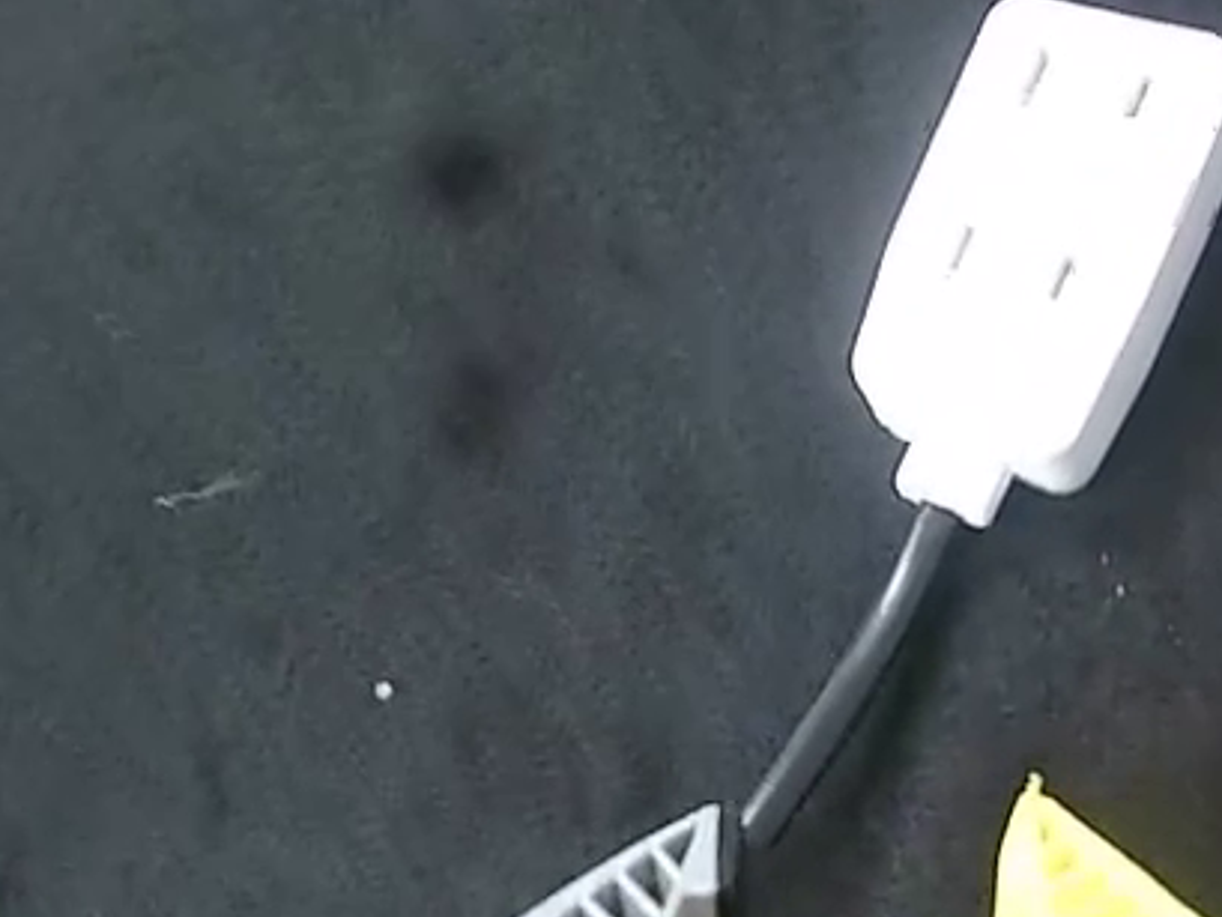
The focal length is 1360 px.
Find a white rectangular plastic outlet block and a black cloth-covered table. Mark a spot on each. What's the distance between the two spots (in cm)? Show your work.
White rectangular plastic outlet block: at (1056, 240), depth ~ 15.0 cm
Black cloth-covered table: at (237, 539), depth ~ 19.8 cm
Gap in the image plane ~ 11.4 cm
Depth gap = 19.8 - 15.0 = 4.8 cm
Total distance = sqrt(gap in the image plane**2 + depth gap**2) = sqrt(11.4**2 + 4.8**2) = 12.4 cm
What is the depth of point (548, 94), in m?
0.200
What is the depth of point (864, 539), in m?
0.170
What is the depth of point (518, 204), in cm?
19.7
